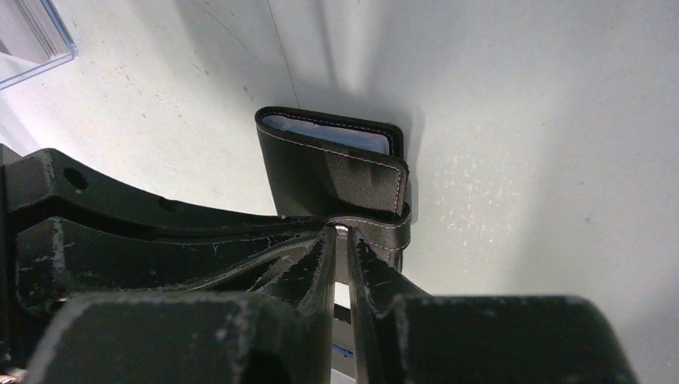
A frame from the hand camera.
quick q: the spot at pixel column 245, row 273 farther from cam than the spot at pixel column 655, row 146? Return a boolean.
True

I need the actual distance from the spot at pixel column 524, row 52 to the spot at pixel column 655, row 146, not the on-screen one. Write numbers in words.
Five centimetres

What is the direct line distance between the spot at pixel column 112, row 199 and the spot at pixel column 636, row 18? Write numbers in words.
Sixteen centimetres

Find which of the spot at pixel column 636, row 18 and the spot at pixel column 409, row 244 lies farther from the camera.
The spot at pixel column 409, row 244

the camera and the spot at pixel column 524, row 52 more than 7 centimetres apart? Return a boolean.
True

